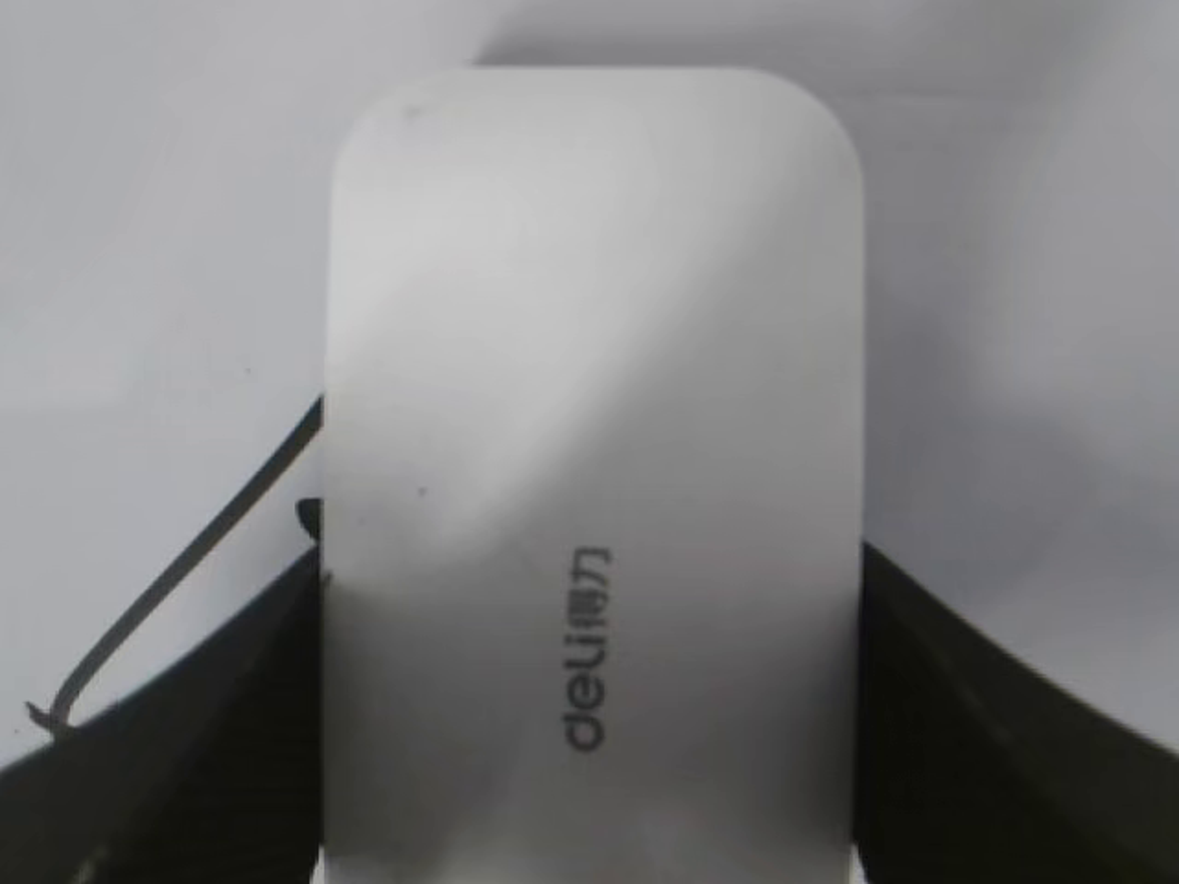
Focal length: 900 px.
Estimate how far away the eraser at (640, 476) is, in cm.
10.2
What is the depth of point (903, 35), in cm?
13.3
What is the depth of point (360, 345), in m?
0.103
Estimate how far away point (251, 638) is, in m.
0.091
